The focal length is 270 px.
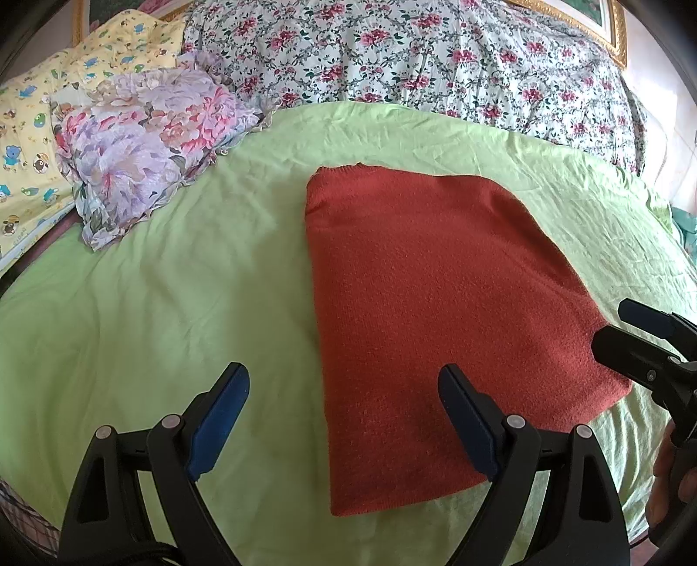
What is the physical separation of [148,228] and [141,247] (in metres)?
0.040

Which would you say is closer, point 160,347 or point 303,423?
point 303,423

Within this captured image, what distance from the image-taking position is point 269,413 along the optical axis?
153 mm

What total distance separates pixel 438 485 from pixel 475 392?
2.29 inches

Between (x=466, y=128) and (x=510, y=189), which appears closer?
(x=510, y=189)

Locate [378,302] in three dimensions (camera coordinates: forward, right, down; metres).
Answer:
(0.165, 0.022, 0.005)

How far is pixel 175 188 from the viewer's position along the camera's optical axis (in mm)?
332

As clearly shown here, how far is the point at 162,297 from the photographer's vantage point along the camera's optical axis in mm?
209

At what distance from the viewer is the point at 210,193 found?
32.4cm

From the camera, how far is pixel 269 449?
0.455 feet

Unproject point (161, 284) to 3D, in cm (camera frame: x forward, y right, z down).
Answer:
(22.0, -17.8, -1.0)

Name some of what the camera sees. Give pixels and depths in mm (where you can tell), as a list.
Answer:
- green bedsheet (174,279): 224 mm
- rose-patterned quilt (414,57)
- rust-red knitted garment (436,314): 160 mm
- yellow cartoon-print cloth (31,144)
- floral lilac pillow (144,139): 263 mm

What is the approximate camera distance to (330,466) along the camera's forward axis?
11.4cm

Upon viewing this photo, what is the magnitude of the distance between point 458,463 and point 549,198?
451 mm

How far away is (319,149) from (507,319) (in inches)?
14.33

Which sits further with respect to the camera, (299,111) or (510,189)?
(299,111)

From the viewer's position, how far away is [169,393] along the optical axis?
155mm

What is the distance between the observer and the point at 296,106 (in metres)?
0.462
